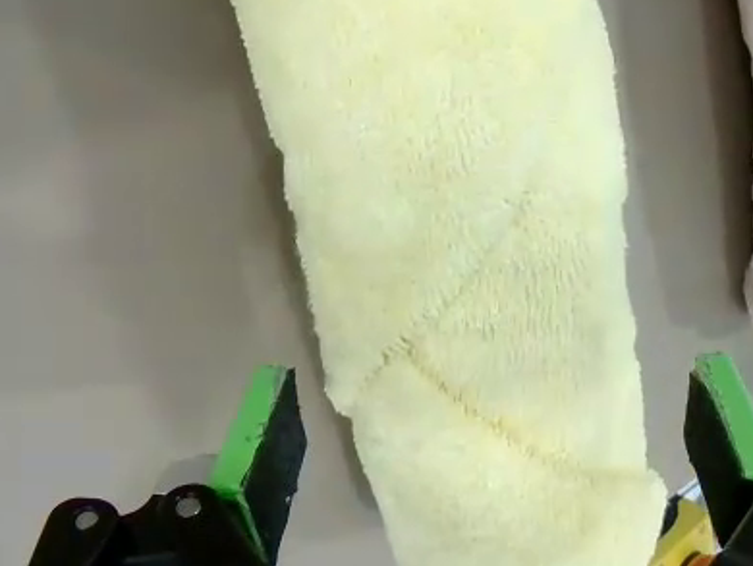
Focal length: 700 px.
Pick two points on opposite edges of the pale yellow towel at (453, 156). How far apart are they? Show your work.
True size ≈ 7.3 cm
Edges: (284, 178), (623, 136)
Size in pixels = √((623 - 284)² + (178 - 136)²) = 342 px
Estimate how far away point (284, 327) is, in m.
0.182
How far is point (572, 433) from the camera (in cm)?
15.0
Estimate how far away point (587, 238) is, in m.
0.144
